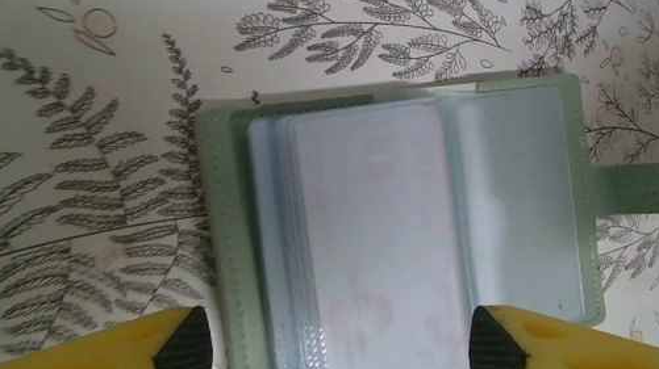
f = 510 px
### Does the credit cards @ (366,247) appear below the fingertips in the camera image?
No.

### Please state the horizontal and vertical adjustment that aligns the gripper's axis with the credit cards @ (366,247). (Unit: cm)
Move 0.8 centimeters to the right and 2.1 centimeters down.

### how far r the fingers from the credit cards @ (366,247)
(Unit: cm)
Looks like 5.7 centimeters.

